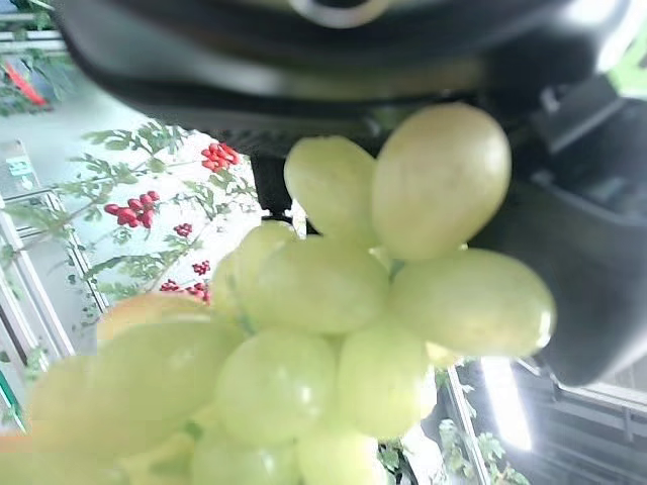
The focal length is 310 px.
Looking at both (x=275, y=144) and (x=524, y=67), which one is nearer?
(x=524, y=67)

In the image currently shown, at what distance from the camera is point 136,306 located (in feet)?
0.244

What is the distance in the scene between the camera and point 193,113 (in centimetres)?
6.2

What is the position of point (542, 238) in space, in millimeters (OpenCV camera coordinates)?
(39, -2, 61)

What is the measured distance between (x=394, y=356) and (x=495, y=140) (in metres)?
0.046

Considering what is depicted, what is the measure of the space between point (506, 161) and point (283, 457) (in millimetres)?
75

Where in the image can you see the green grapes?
(335, 334)

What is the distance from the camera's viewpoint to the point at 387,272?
0.227ft

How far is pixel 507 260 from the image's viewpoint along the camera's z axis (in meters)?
0.063

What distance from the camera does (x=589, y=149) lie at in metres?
0.055

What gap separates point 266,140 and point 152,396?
2.28 inches

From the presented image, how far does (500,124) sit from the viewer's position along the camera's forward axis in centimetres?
5.9

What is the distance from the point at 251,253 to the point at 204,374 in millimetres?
30

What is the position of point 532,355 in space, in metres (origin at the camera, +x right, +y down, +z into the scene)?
(0.044, 0.024, 0.072)

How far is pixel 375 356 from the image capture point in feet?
0.217

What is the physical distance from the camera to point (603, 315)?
6.2cm
